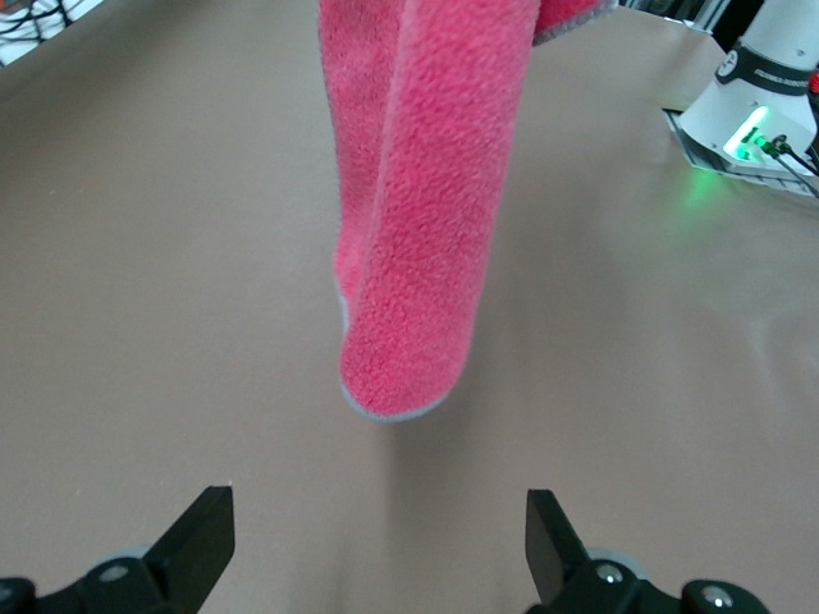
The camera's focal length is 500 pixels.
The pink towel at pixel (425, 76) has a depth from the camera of 148 mm.
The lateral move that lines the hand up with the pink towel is 14 mm to the right.
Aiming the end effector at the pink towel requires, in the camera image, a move up.
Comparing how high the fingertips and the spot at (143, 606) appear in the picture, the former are higher.
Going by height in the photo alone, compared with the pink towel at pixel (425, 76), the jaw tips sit lower.
